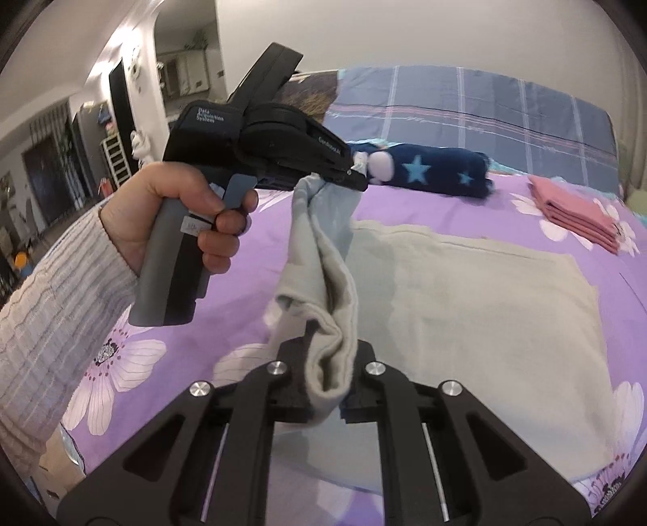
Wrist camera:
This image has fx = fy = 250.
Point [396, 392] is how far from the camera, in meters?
about 0.067 meters
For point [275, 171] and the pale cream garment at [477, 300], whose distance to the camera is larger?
the pale cream garment at [477, 300]
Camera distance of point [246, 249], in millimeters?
about 321 millimeters
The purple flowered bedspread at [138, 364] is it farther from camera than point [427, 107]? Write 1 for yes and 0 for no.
0
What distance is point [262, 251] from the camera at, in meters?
about 0.312 meters
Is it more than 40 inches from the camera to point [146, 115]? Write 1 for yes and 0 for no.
1
